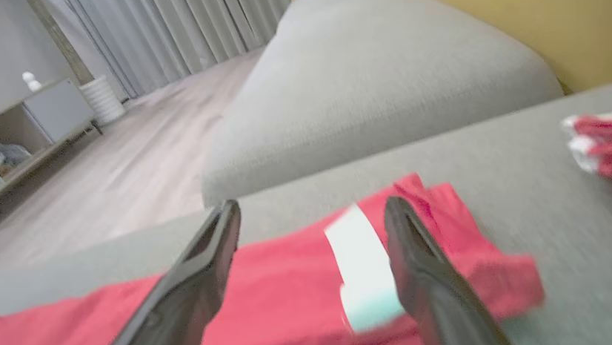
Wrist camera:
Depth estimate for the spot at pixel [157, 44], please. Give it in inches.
roughly 139.5 inches
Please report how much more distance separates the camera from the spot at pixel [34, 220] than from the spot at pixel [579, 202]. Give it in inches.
roughly 62.0 inches
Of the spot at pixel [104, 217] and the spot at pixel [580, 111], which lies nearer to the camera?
the spot at pixel [580, 111]
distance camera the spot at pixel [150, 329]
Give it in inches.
roughly 2.6 inches
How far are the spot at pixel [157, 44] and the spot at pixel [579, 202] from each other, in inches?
roughly 153.9 inches
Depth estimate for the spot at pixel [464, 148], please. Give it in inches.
roughly 11.7 inches
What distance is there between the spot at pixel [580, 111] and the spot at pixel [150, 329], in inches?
roughly 13.6 inches
